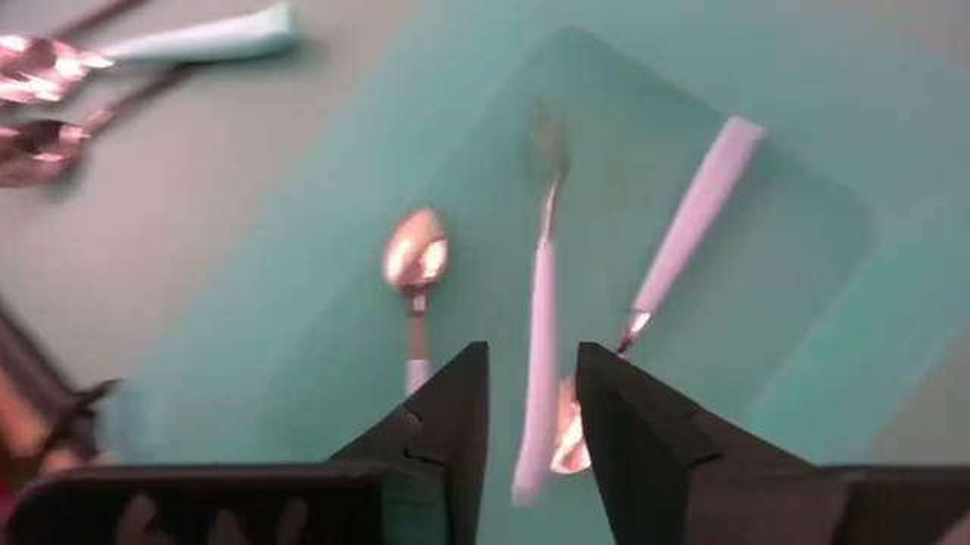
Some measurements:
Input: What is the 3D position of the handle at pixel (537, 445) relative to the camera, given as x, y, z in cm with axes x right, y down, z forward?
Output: [2.0, 7.0, 20.4]
